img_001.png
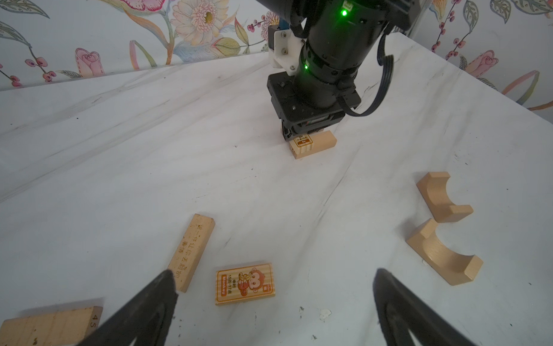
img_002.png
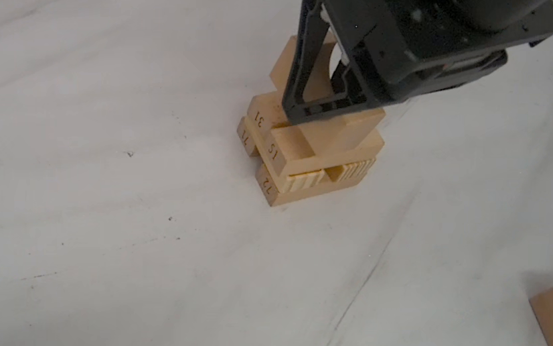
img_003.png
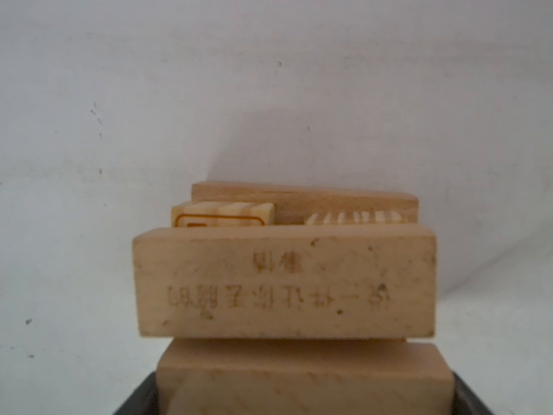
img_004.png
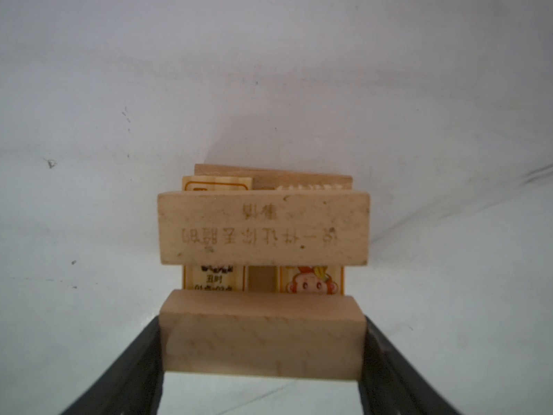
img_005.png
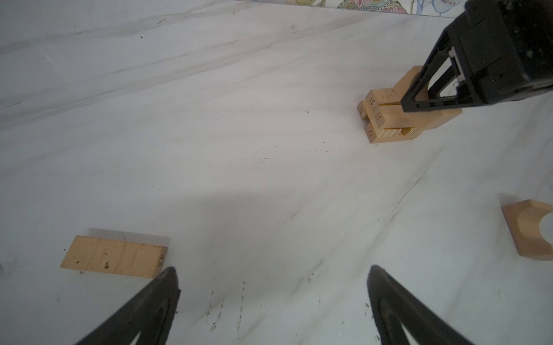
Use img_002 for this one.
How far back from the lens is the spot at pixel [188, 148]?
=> 31.3 cm
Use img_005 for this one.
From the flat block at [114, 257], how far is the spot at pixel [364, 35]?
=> 52.1 cm
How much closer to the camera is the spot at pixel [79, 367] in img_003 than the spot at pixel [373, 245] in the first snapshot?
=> 11.2 cm
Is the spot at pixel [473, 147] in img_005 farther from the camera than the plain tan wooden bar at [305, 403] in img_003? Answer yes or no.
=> yes
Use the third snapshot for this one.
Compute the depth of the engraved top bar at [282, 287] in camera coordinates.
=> 8.4 cm
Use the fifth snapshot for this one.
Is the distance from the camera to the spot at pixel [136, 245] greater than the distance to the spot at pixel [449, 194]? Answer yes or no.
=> no
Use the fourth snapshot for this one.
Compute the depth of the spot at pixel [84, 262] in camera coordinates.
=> 12.5 cm
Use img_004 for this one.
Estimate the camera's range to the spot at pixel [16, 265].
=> 12.3 cm
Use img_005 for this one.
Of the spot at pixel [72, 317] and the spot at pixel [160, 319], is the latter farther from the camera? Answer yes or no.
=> no
